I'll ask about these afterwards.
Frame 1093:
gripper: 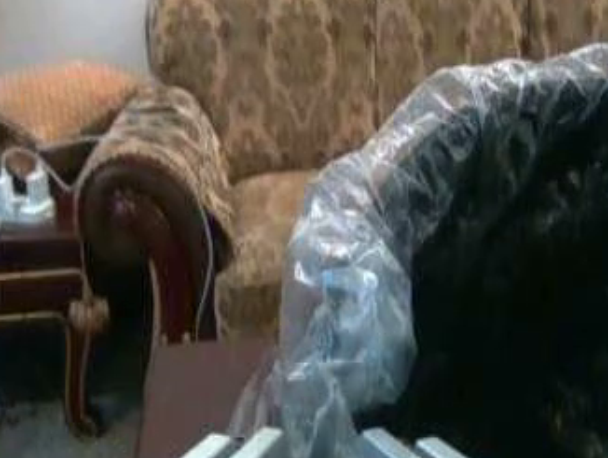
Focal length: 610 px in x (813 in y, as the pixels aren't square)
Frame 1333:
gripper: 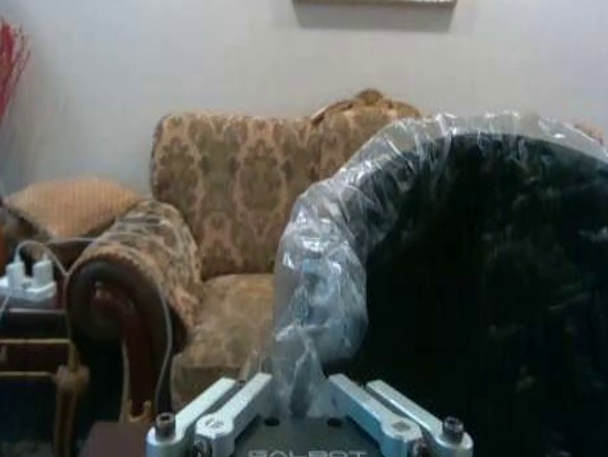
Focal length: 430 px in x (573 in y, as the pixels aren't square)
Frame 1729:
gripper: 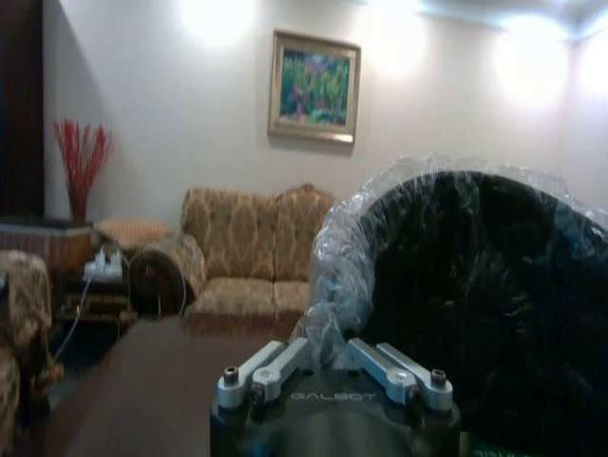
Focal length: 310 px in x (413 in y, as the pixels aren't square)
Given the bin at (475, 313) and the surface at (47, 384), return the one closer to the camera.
bin at (475, 313)

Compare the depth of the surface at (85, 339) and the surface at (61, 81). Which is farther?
surface at (61, 81)

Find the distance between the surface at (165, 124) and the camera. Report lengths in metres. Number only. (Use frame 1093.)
1.67

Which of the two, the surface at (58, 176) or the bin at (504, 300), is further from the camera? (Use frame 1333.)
surface at (58, 176)

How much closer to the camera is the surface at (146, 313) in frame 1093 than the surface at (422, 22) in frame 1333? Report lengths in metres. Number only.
0.52

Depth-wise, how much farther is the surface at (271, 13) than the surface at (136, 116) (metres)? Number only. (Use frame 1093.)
0.30

